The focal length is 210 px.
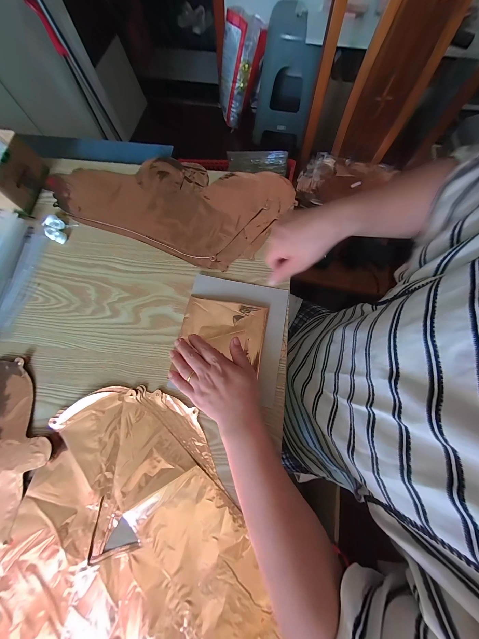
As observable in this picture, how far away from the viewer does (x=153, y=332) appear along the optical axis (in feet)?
1.140

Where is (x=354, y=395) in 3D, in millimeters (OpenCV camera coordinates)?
(138, 92, 251)

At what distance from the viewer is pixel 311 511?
0.234 meters

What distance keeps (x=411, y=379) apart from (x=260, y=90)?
218.6 cm

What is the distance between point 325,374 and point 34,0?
1295mm

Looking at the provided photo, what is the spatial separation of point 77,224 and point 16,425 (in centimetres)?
36.0

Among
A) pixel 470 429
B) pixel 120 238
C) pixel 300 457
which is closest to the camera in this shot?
pixel 470 429

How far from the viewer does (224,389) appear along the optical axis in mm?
269

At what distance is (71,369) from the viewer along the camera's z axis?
33.4 cm

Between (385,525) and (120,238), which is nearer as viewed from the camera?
(385,525)

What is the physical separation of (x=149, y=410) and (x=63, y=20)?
140.7 centimetres

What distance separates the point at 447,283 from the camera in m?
0.195

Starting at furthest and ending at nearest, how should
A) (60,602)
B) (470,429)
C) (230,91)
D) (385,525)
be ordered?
(230,91) → (60,602) → (385,525) → (470,429)

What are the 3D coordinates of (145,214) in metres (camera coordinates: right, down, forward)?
(-0.185, -0.207, 0.410)

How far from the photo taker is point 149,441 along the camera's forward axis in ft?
0.996

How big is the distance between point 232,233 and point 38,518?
0.515 metres

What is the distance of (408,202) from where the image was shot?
0.279m

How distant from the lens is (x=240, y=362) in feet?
0.978

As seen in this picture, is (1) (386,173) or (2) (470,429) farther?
(1) (386,173)

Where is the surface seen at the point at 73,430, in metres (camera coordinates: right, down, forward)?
(-0.245, 0.163, 0.308)

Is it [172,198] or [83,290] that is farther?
[172,198]

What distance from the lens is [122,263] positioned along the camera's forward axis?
1.264 ft

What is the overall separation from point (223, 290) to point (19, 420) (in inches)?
14.38
